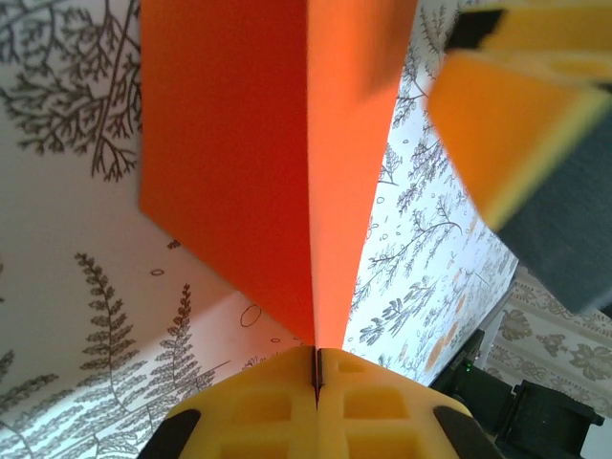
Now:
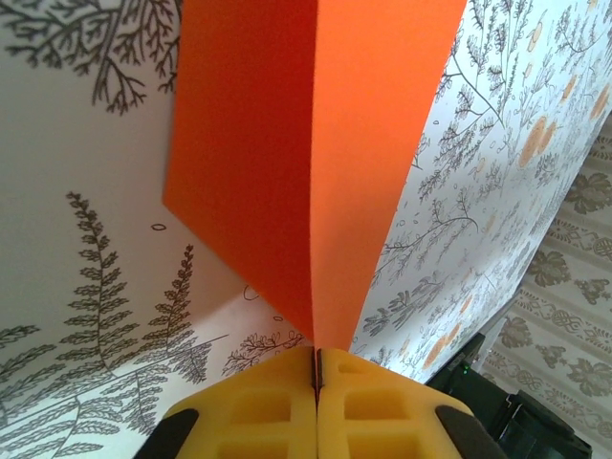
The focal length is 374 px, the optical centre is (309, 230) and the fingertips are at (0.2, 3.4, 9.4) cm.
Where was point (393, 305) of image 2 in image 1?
[386, 314]
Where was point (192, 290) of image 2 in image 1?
[192, 324]
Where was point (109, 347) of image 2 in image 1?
[121, 385]
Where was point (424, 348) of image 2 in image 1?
[423, 351]
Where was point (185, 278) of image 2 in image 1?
[184, 315]
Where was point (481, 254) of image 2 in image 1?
[469, 254]
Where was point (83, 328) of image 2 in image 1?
[97, 371]
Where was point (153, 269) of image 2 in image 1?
[155, 310]
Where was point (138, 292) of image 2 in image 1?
[143, 333]
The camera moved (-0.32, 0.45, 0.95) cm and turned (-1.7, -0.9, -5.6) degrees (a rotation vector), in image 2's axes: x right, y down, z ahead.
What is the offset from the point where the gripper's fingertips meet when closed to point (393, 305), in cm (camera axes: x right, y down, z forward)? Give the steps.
In image 1: (386, 314)
Lens distortion: small
Without the rotation = (386, 314) rotated by (1.7, 0.9, 5.6) degrees = (384, 310)
Parallax in x = 384 − 393 = -9 px, too small to triangulate
Estimated depth ≈ 20.8 cm
Right of the camera = (x − centre x) × depth ÷ focal length = (393 − 309) × 20.8 ÷ 374 = 4.7 cm
Down from the camera = (y − centre y) × depth ÷ focal length = (305 − 230) × 20.8 ÷ 374 = 4.2 cm
From the fingertips = (right, down, depth) − fingertips = (4.7, 4.2, 20.8) − (0.2, 3.4, 9.4) = (4.5, 0.8, 11.4) cm
Between the fingers? no
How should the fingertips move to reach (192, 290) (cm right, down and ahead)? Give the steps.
In image 1: (192, 324)
Lens distortion: small, but the parallax is too slight for a reliable depth
Estimated depth ≈ 9.4 cm
Right of the camera = (x − centre x) × depth ÷ focal length = (192 − 309) × 9.4 ÷ 374 = -2.9 cm
Down from the camera = (y − centre y) × depth ÷ focal length = (290 − 230) × 9.4 ÷ 374 = 1.5 cm
From the fingertips = (right, down, depth) − fingertips = (-2.9, 1.5, 9.4) − (0.2, 3.4, 9.4) = (-3.1, -1.9, 0.0) cm
Between the fingers? maybe
